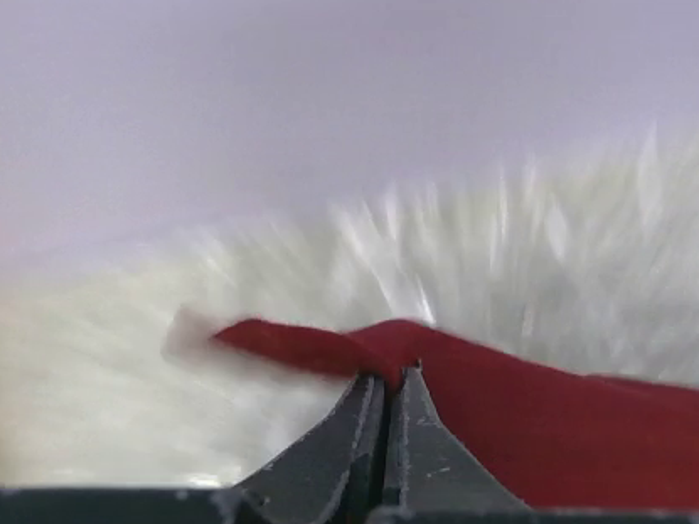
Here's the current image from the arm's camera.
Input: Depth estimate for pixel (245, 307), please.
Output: 34.9 cm, roughly.
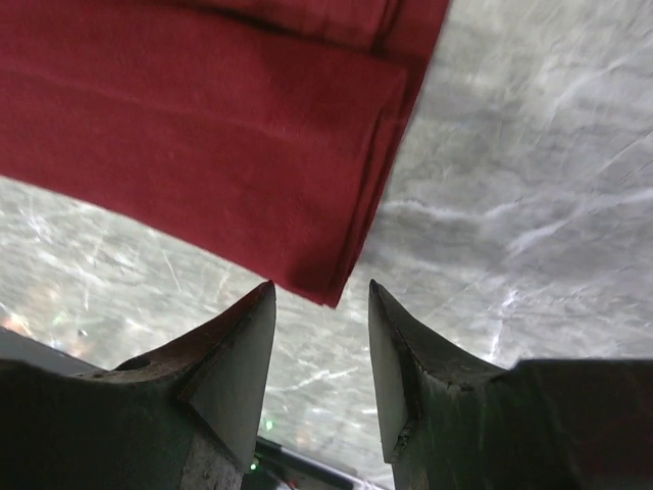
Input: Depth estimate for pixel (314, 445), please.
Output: 35.0 cm, roughly.
